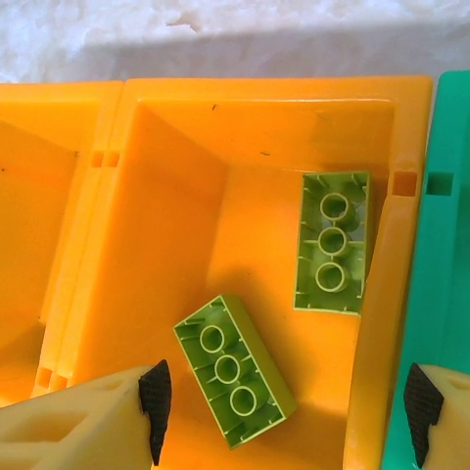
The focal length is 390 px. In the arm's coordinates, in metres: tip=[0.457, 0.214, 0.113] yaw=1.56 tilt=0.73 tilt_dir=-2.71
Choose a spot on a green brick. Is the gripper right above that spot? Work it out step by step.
Green brick: at (248, 396)
Where the gripper would land: (359, 351)
Gap right in the image ≈ -0.050 m
Gap up in the image ≈ -0.020 m
Image right, in the arm's axes = (cos(yaw), sin(yaw)) = (cos(1.56), sin(1.56)) = (0.011, 1.000)
Image up, in the arm's axes = (-sin(yaw), cos(yaw)) = (-1.000, 0.011)
Move = gap right × image right + gap up × image up = -0.050 × (0.011, 1.000) + (-0.020) × (-1.000, 0.011) = (0.019, -0.050) m
New position = tip + move = (0.457, 0.214) + (0.019, -0.050) = (0.476, 0.164) m
Length of the move = √(0.019² + (-0.050)²) = 0.053 m
Lined up (within 0.02 m)? 0.053 ≥ 0.02, so no
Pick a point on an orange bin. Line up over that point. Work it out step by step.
Orange bin: at (39, 137)
Where the gripper would land: (359, 351)
Gap right in the image ≈ -0.186 m
Gap up in the image ≈ 0.127 m
Image right, in the arm's axes = (cos(yaw), sin(yaw)) = (cos(1.56), sin(1.56)) = (0.011, 1.000)
Image up, in the arm's axes = (-sin(yaw), cos(yaw)) = (-1.000, 0.011)
Move = gap right × image right + gap up × image up = -0.186 × (0.011, 1.000) + 0.127 × (-1.000, 0.011) = (-0.129, -0.185) m
New position = tip + move = (0.457, 0.214) + (-0.129, -0.185) = (0.328, 0.029) m
Length of the move = √((-0.129)² + (-0.185)²) = 0.226 m
Lined up before the move (within 0.02 m)? 0.226 ≥ 0.02, so no
